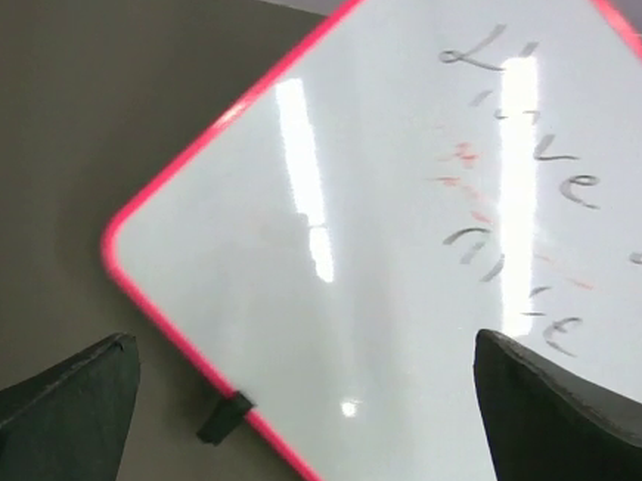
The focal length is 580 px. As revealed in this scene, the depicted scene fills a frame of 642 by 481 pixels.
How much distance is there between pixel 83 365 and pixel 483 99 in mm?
266

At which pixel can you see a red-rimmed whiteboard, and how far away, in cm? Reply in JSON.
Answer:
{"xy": [440, 255], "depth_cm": 31.8}

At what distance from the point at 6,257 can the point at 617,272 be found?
341mm

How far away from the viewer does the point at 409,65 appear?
1.035ft

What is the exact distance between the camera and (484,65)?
0.318 meters

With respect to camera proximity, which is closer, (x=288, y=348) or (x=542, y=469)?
(x=542, y=469)

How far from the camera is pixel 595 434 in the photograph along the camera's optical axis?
0.085 metres

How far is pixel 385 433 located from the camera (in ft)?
1.044

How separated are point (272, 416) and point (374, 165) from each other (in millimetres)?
148

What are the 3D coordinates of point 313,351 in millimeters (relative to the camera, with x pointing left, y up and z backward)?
(4, -61, -315)

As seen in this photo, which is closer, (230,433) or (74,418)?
(74,418)

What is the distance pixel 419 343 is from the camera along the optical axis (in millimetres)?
319

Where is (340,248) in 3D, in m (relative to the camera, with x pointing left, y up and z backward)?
(-0.010, -0.005, -0.315)

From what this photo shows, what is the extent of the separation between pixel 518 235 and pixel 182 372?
0.207 m

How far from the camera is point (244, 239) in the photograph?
311 millimetres

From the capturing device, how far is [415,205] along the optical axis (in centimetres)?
31.7

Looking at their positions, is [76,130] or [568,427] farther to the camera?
[76,130]

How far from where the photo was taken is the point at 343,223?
12.38 inches
